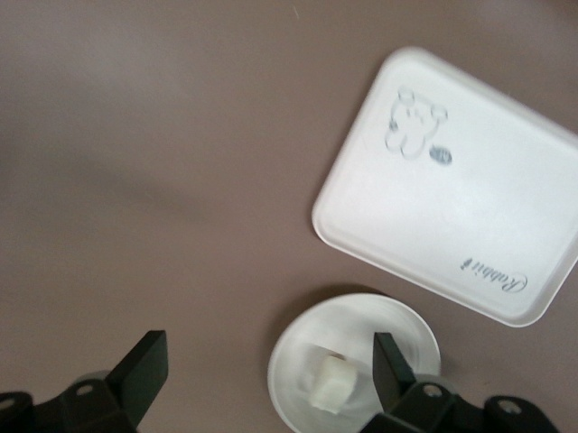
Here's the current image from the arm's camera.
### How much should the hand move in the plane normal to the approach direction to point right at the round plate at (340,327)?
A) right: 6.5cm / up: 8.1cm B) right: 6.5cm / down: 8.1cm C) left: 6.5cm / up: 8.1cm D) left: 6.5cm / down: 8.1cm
B

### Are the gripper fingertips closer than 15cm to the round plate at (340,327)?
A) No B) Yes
A

